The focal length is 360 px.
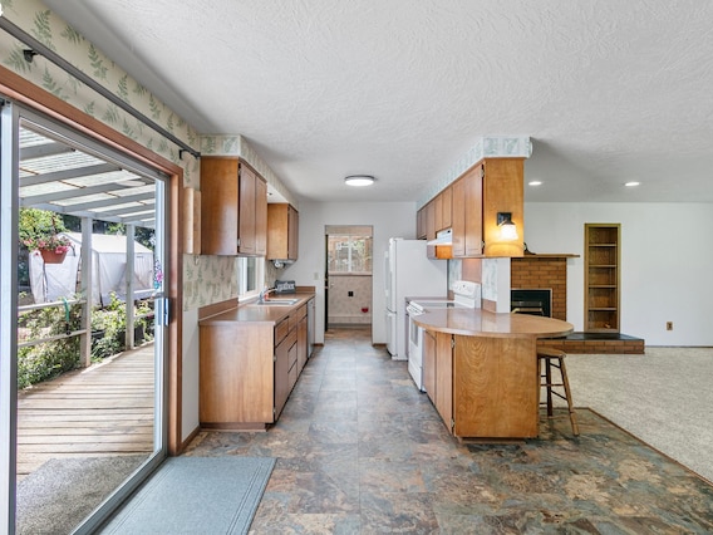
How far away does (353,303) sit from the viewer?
795 centimetres

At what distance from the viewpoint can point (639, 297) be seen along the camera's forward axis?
6.04 metres

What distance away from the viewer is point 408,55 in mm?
1784

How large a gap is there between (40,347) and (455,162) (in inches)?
138

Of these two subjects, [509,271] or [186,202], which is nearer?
[186,202]

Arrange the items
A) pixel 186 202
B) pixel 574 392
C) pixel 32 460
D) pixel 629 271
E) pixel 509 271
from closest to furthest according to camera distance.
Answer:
pixel 32 460 < pixel 186 202 < pixel 509 271 < pixel 574 392 < pixel 629 271

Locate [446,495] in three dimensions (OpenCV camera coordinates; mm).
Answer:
(514, 1310, 2080)

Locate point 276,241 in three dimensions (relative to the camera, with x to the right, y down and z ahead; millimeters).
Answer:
(-1117, -360, 4989)

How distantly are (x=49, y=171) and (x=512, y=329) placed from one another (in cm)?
280

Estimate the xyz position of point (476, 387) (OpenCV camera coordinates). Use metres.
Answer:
(0.87, 0.88, 2.65)

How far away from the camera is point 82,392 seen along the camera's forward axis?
2.17m

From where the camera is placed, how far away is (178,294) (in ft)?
8.14

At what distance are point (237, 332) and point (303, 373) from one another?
5.56 ft

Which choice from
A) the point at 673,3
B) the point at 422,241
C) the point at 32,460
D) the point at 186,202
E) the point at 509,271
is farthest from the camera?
the point at 422,241

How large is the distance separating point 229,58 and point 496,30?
1279 millimetres

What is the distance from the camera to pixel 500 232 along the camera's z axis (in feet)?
9.66

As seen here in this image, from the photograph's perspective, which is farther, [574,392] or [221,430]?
[574,392]

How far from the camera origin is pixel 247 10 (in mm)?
1460

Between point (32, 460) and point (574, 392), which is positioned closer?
point (32, 460)

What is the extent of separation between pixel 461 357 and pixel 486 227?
1069mm

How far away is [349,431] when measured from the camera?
2.85 metres

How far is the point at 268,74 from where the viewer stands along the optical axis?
77.4 inches

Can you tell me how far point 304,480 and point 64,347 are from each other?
1538mm
